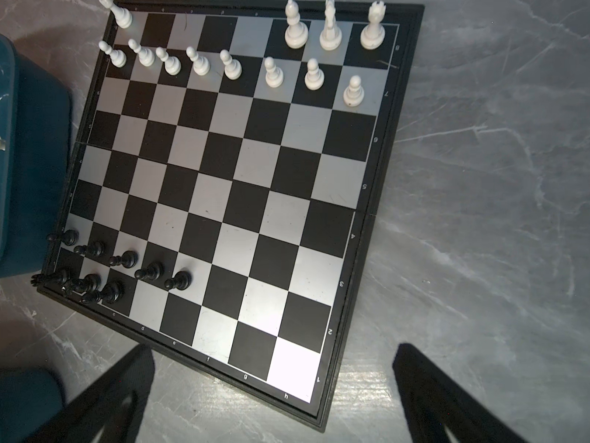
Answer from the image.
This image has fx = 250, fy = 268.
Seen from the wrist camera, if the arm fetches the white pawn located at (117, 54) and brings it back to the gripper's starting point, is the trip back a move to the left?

no

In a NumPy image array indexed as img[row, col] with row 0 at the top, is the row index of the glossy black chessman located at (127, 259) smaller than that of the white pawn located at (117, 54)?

no

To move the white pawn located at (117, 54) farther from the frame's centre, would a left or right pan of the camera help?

right

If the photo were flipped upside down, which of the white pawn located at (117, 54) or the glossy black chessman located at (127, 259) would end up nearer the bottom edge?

the white pawn

